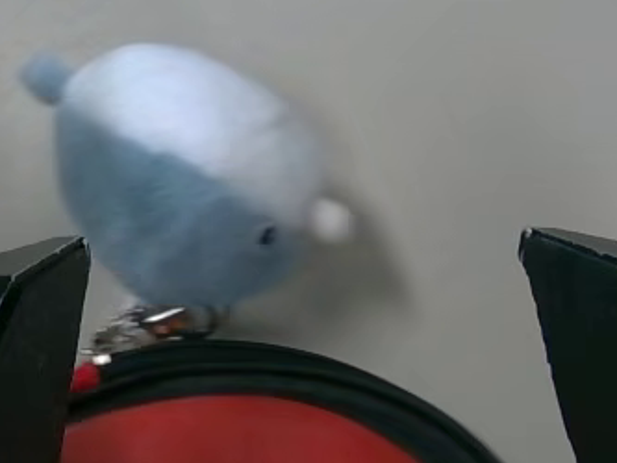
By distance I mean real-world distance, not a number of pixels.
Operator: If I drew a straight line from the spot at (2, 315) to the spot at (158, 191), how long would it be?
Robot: 11.5 centimeters
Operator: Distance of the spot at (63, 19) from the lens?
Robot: 30.2 centimeters
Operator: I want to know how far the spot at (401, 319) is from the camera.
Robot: 22.7 centimeters
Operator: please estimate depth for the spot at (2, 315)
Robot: 7.1 centimeters
